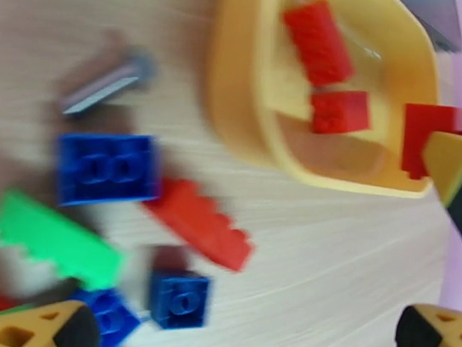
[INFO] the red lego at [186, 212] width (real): 2.3 centimeters
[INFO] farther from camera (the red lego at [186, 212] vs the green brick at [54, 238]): the red lego
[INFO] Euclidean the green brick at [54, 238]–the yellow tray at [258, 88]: 11.3 centimeters
